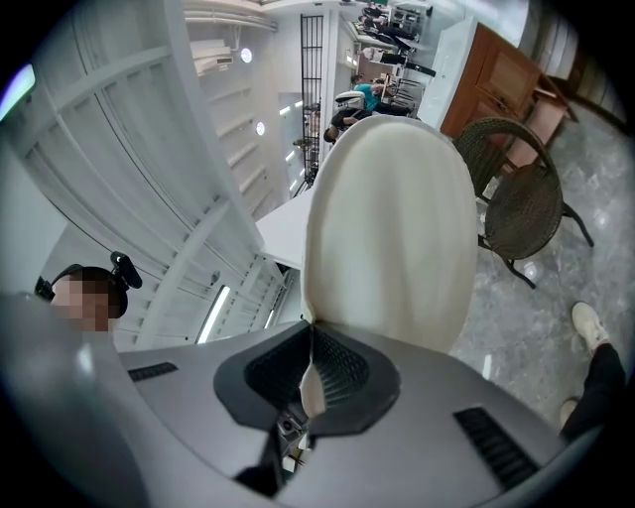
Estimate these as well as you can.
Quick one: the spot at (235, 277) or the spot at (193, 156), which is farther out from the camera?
spot at (235, 277)
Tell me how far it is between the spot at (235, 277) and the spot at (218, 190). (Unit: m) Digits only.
1.91
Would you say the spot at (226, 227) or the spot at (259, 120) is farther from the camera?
spot at (259, 120)
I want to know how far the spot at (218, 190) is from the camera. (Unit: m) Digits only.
1.91
